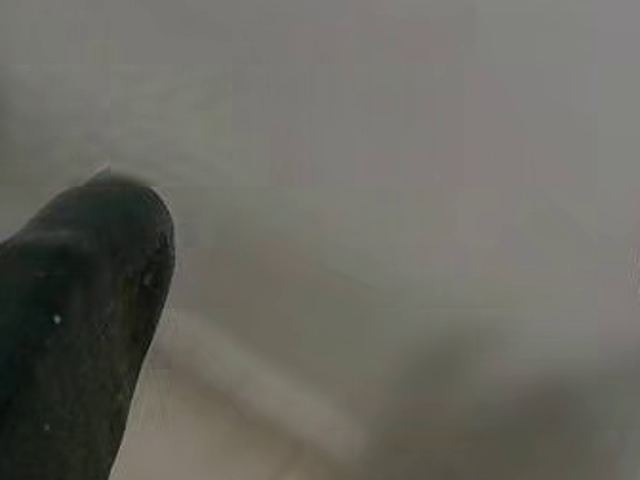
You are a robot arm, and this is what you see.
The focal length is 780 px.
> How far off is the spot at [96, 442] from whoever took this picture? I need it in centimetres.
Roughly 8.1 centimetres.
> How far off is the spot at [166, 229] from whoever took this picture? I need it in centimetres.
Roughly 10.3 centimetres.
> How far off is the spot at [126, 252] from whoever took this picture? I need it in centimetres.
Roughly 8.7 centimetres.
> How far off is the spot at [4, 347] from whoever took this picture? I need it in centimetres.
Roughly 6.5 centimetres.
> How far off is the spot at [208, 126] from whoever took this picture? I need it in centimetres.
Roughly 49.4 centimetres.
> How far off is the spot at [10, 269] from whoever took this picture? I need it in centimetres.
Roughly 7.3 centimetres.
